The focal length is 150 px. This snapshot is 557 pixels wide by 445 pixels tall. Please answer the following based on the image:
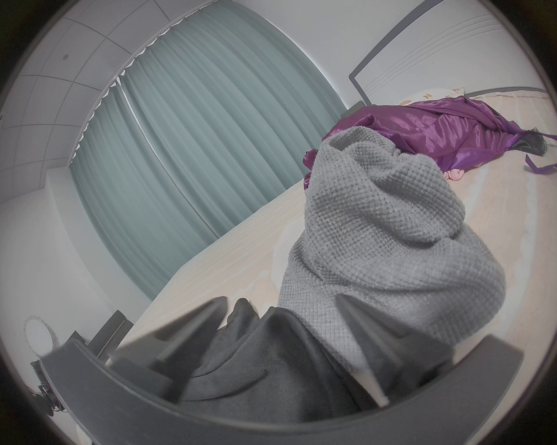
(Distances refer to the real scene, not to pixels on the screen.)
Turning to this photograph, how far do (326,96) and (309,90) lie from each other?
0.558 feet

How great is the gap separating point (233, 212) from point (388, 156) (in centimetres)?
134.6

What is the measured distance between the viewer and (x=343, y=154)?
0.286ft

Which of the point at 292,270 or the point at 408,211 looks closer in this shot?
the point at 408,211

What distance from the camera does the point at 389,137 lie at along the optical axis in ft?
0.381

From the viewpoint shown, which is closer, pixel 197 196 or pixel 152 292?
pixel 197 196

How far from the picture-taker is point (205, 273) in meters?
0.481

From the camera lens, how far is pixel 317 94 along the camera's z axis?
1085 millimetres

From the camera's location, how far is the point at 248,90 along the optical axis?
3.353 feet

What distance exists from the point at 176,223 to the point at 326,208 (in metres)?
1.636

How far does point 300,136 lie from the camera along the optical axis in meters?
1.194

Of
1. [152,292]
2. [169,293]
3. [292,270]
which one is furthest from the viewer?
[152,292]

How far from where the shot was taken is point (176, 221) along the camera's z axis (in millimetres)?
1333

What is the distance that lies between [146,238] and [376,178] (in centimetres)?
205.0

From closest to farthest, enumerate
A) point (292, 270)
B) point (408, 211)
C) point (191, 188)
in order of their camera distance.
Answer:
1. point (408, 211)
2. point (292, 270)
3. point (191, 188)

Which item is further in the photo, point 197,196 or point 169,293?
point 197,196

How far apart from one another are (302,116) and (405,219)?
143.6 cm

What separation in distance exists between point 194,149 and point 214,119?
0.318 metres

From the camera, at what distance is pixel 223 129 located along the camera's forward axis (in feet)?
3.685

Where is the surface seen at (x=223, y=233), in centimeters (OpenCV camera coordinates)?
(-51.5, 9.9, 138.0)

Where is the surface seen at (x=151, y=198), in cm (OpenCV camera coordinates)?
(-130.1, -24.5, 125.4)

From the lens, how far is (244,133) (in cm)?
115.0

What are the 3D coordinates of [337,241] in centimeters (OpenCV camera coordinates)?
(3.3, 1.0, 8.0)
